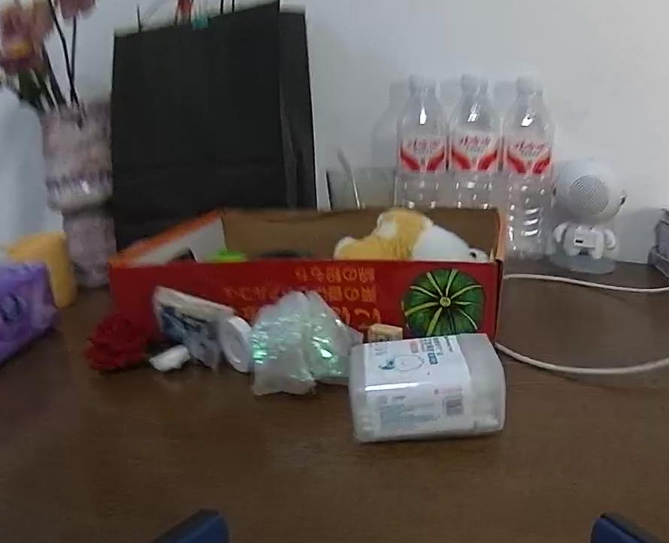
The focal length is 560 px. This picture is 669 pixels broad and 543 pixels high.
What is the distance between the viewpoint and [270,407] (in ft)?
1.178

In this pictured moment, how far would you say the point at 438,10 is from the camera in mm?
658

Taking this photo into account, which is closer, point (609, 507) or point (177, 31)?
point (609, 507)

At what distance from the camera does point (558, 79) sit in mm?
641

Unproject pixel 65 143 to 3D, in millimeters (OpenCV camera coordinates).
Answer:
(-381, -195, 718)

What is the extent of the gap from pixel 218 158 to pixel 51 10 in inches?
12.78

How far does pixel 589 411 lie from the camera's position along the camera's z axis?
32.4 cm

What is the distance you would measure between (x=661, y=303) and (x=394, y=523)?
418 millimetres

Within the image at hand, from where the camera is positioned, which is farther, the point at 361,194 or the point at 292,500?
the point at 361,194

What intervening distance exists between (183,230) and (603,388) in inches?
17.72

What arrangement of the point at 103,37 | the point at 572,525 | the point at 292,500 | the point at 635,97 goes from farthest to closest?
1. the point at 103,37
2. the point at 635,97
3. the point at 292,500
4. the point at 572,525

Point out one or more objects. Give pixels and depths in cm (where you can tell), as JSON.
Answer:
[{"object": "red box", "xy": [305, 280]}, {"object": "yellow plush", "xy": [391, 238], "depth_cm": 51.2}]

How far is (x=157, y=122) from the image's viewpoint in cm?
68.6

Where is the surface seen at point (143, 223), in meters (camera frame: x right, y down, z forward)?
(-0.256, -0.072, 0.722)

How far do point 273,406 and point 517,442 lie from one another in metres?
0.158

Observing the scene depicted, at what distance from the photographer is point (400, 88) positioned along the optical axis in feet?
2.304

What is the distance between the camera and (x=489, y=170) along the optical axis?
2.118ft

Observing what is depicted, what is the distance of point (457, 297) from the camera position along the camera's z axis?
0.391 meters
